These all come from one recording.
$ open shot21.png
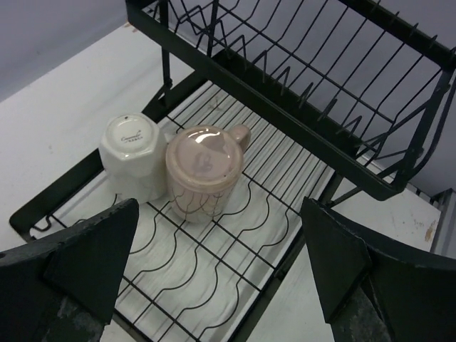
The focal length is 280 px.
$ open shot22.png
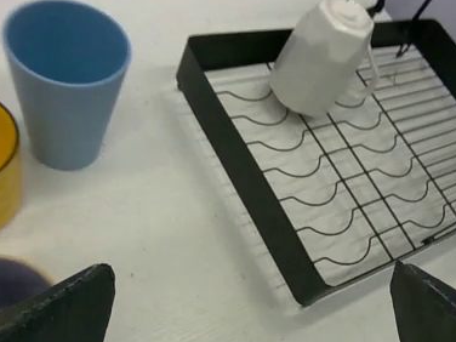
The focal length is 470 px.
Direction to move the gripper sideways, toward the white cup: right.
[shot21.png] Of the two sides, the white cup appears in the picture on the left.
